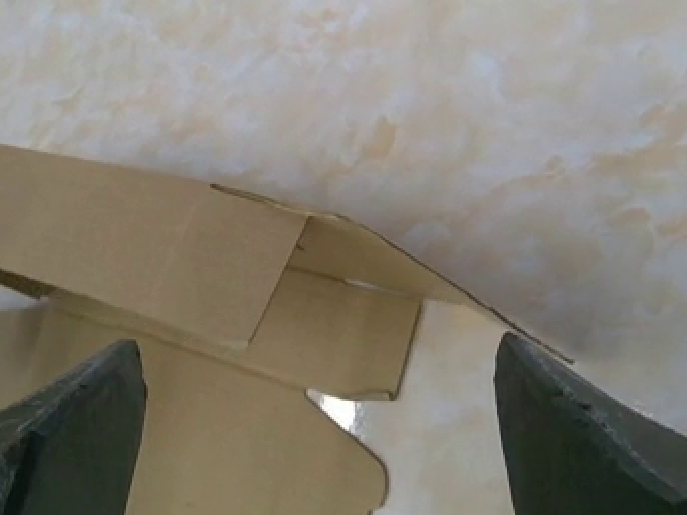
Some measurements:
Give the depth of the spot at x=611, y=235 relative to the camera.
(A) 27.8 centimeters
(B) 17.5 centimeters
(A) 27.8 centimeters

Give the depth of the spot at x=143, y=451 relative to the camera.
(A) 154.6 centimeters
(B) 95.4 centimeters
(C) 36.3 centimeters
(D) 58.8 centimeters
(C) 36.3 centimeters

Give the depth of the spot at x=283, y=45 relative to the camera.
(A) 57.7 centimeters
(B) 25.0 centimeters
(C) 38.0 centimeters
(C) 38.0 centimeters

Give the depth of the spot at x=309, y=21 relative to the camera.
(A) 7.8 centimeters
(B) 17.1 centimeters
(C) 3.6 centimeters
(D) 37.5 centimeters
(D) 37.5 centimeters

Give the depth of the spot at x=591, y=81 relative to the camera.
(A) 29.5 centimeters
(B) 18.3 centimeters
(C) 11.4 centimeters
(A) 29.5 centimeters

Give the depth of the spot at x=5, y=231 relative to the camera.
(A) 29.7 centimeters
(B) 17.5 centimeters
(A) 29.7 centimeters

